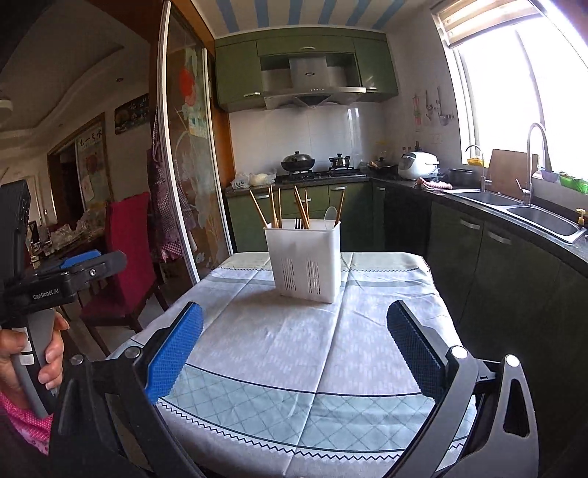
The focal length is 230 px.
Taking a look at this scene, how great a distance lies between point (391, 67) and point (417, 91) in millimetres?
419

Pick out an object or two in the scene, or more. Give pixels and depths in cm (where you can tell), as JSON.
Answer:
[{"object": "pale spoon", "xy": [330, 215]}, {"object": "red-covered chair", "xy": [131, 256], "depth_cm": 99.8}, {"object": "black fork", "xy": [301, 222], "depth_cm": 46.9}, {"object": "white slotted utensil holder", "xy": [307, 259], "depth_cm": 42.7}, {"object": "cloth-covered table", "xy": [305, 353], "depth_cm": 33.2}]

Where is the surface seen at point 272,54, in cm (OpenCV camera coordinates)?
(-18.5, -175.1, 156.8)

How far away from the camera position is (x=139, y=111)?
6.394ft

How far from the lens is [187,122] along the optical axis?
1.152 m

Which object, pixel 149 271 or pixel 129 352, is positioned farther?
pixel 149 271

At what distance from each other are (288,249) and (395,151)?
2.237 m

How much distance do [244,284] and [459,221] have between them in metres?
0.944

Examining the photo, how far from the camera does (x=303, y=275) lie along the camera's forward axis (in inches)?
17.61

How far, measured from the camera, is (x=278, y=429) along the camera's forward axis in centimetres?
20.7

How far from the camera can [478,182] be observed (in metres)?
1.098

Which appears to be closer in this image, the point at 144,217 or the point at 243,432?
the point at 243,432

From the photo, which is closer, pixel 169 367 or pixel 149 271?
pixel 169 367

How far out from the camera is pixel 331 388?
10.24 inches

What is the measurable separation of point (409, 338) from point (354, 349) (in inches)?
10.74

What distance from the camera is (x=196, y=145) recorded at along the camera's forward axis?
52.41 inches

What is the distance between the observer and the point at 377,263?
57.6cm

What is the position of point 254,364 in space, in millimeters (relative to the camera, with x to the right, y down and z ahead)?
(-59, 192, 317)
